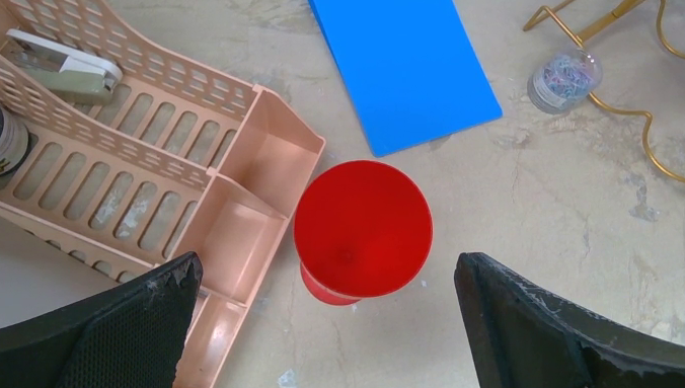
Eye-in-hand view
Of pixel (x=26, y=284) and pixel (x=627, y=316), which one is farther from the camera? Answer: pixel (x=627, y=316)
Of pixel (x=400, y=55) and pixel (x=552, y=297), which one is farther from the camera? Answer: pixel (x=400, y=55)
camera to pixel (x=57, y=55) distance pls
I need it in mm. Just the number. Answer: 410
How far into the scene is pixel (x=309, y=72), counting from the camera? I need it in mm. Just the number. Answer: 469
Depth estimate for pixel (x=631, y=202), please. I need it in mm. Just the number. Answer: 470
